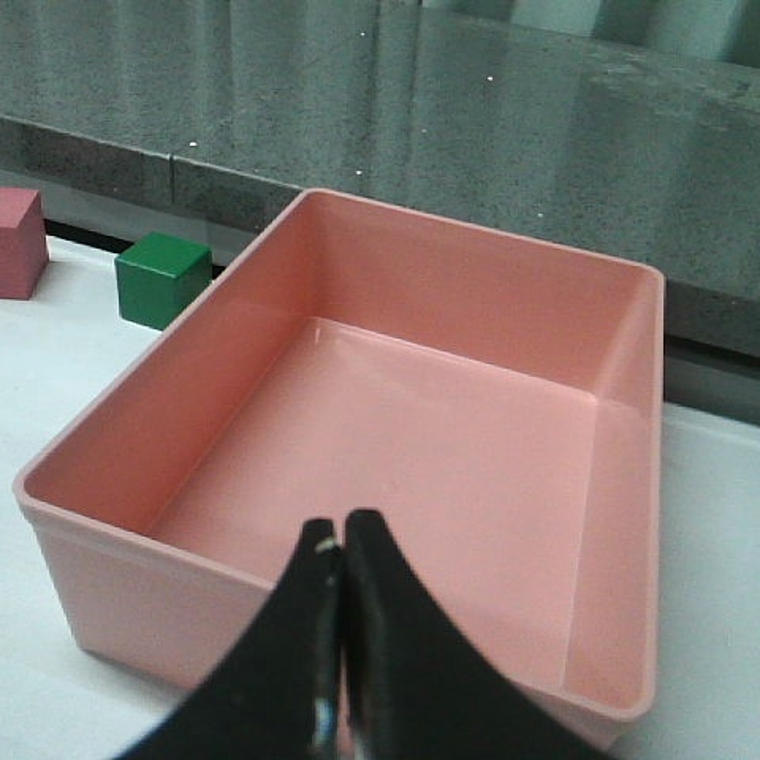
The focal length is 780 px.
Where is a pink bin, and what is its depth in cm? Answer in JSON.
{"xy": [358, 429], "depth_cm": 48.8}
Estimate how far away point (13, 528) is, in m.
0.41
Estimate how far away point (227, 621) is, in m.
0.29
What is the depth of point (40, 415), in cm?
47.6
